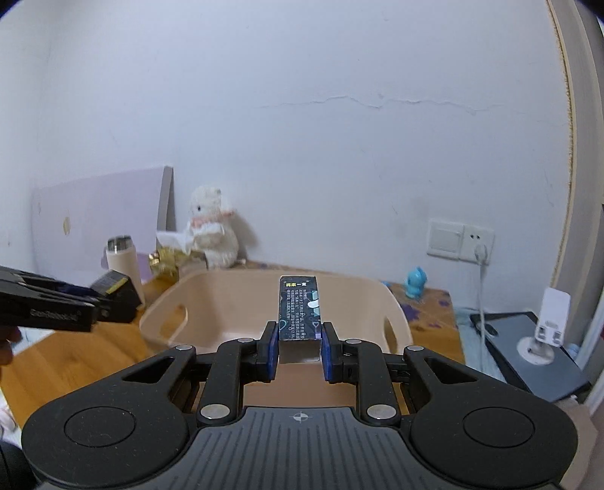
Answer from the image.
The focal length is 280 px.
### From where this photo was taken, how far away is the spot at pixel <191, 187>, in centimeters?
81.8cm.

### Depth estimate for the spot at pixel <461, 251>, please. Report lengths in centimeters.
61.4cm.

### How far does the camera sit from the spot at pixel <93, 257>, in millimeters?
974mm.

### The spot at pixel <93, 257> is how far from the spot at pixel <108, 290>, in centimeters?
107.7cm.

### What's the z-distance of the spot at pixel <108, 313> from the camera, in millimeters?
175mm.

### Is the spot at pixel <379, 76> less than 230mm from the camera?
No.

